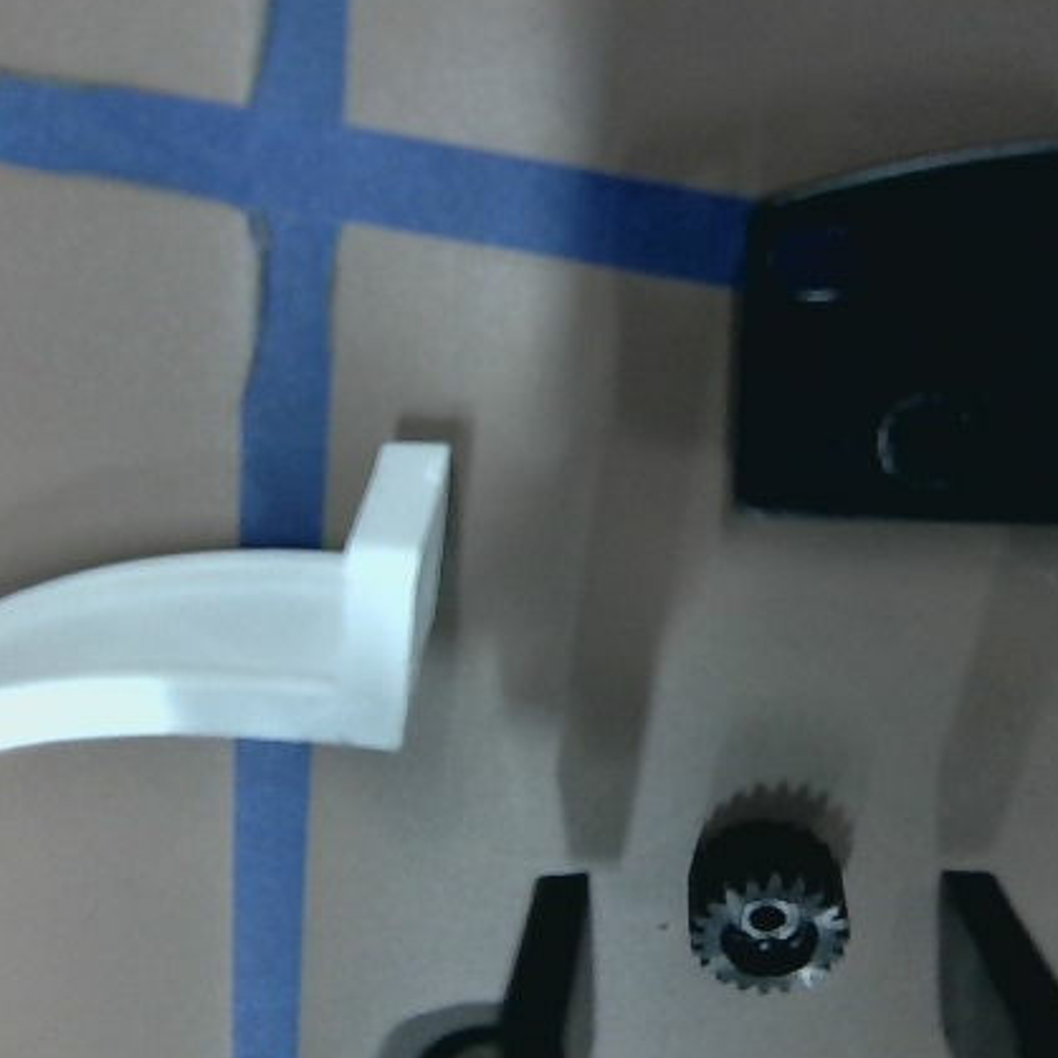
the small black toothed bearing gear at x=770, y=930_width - 0.02 m
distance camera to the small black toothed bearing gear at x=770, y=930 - 0.16 m
